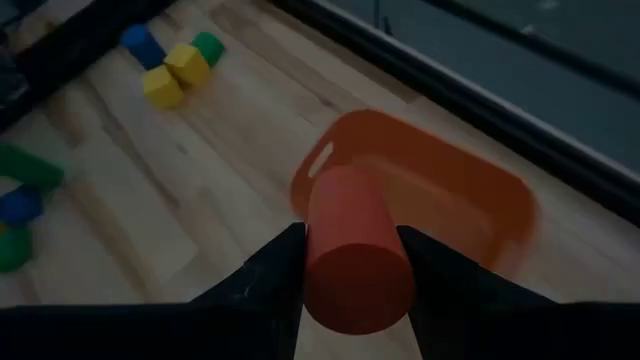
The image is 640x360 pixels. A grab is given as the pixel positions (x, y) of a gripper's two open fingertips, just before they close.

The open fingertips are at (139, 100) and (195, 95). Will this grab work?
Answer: Yes

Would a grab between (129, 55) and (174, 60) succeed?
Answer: Yes

